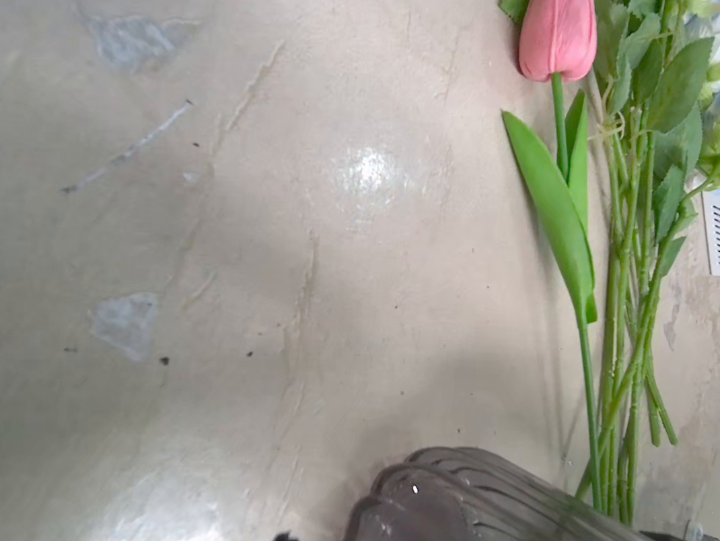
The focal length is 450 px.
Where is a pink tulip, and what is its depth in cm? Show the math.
Pixel: (560, 36)
Edges: (522, 26), (595, 26)
Span in the image = 595 - 522 = 73 px
Physical span ~ 3.4 cm
Depth = focal length * physical span / span in the image = 450 * 3.4 / 73 = 21.0 cm
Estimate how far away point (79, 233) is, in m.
0.110
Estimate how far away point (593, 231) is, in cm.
29.2
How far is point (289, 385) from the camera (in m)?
0.149
